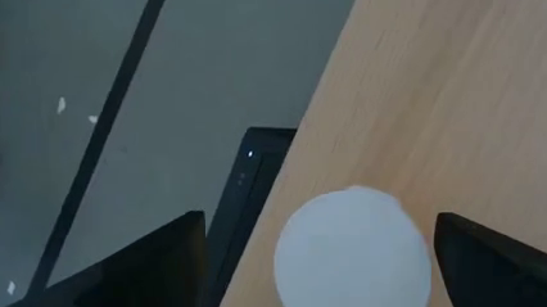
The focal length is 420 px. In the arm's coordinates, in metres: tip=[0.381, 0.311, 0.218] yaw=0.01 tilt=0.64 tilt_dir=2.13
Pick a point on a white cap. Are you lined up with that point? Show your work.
White cap: pixel (353, 267)
Going straight down, the gripper lands at: (335, 234)
Error right in the image: about 0.005 m
Error up in the image: about -0.009 m
Image right, in the arm's axes = (cos(yaw), sin(yaw)) = (cos(0.01), sin(0.01)) = (1.000, 0.010)
Image up, in the arm's axes = (-sin(yaw), cos(yaw)) = (-0.010, 1.000)
Move = error right * image right + error up * image up = 0.005 * (1.000, 0.010) + (-0.009) * (-0.010, 1.000) = (0.005, -0.009) m
Goal = tip + move = (0.381, 0.311) + (0.005, -0.009) = (0.386, 0.302) m
Length of the move = sqrt(0.005^2 + (-0.009)^2) = 0.010 m
Lined up (within 0.02 m)? 0.010 < 0.02, so yes
